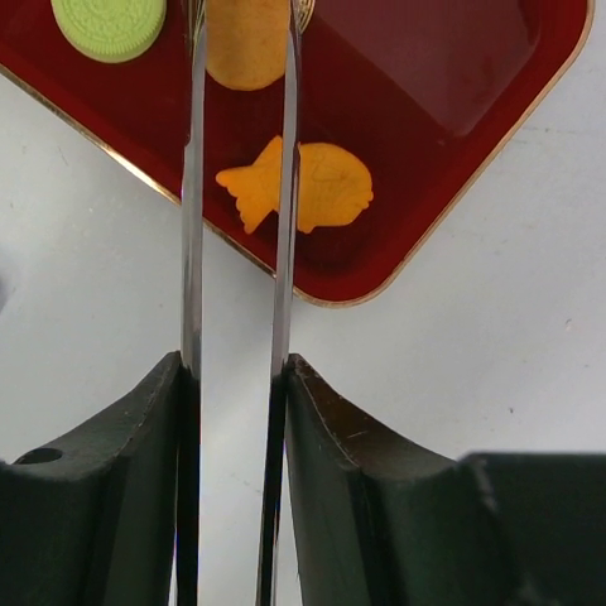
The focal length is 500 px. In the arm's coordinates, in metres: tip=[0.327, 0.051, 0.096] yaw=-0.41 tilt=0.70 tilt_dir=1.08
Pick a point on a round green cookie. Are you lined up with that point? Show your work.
Round green cookie: at (110, 30)
Going straight down, the gripper lands at: (224, 308)
Offset right in the picture ≈ -0.044 m
Offset up in the picture ≈ 0.113 m
Picture right, in the arm's axes = (cos(yaw), sin(yaw)) = (cos(-0.41), sin(-0.41)) = (0.917, -0.399)
Picture up, in the arm's axes = (-sin(yaw), cos(yaw)) = (0.399, 0.917)
Move = offset right * picture right + offset up * picture up = -0.044 * (0.917, -0.399) + 0.113 * (0.399, 0.917) = (0.005, 0.121) m
Target = tip + move = (0.327, 0.051) + (0.005, 0.121) = (0.332, 0.172) m
Length of the move = sqrt(0.005^2 + 0.121^2) = 0.121 m
Lined up (within 0.02 m)? 0.121 >= 0.02, so no
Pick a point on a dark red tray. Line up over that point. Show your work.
Dark red tray: at (422, 87)
Going straight down, the gripper lands at: (224, 308)
Offset right in the picture ≈ 0.085 m
Offset up in the picture ≈ 0.096 m
Picture right, in the arm's axes = (cos(yaw), sin(yaw)) = (cos(-0.41), sin(-0.41)) = (0.917, -0.399)
Picture up, in the arm's axes = (-sin(yaw), cos(yaw)) = (0.399, 0.917)
Move = offset right * picture right + offset up * picture up = 0.085 * (0.917, -0.399) + 0.096 * (0.399, 0.917) = (0.116, 0.054) m
Target = tip + move = (0.327, 0.051) + (0.116, 0.054) = (0.443, 0.105) m
Length of the move = sqrt(0.116^2 + 0.054^2) = 0.128 m
Lined up already (within 0.02 m)? 0.128 >= 0.02, so no
